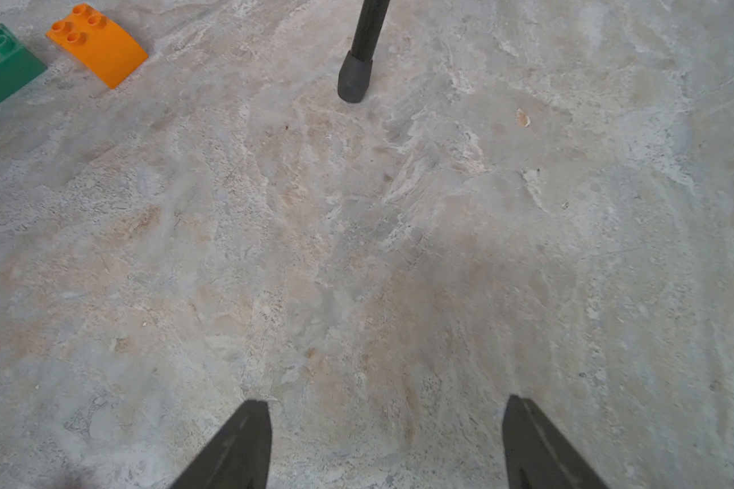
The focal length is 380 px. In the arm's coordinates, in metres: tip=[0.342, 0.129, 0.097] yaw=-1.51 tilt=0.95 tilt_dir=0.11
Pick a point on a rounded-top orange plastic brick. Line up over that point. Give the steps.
Rounded-top orange plastic brick: at (97, 45)
Spot straight below the gripper: (397, 412)
Gap right in the image ~ -0.188 m
Gap up in the image ~ 0.191 m
Image right, in the arm's axes = (cos(yaw), sin(yaw)) = (cos(-1.51), sin(-1.51)) = (0.061, -0.998)
Image up, in the arm's axes = (-sin(yaw), cos(yaw)) = (0.998, 0.061)
Move = gap right * image right + gap up * image up = -0.188 * (0.061, -0.998) + 0.191 * (0.998, 0.061) = (0.179, 0.199) m
New position = tip + move = (0.342, 0.129) + (0.179, 0.199) = (0.521, 0.328) m
Distance to move = sqrt(0.179**2 + 0.199**2) = 0.268 m
Lined up before the move (within 0.02 m)? 0.268 >= 0.02, so no
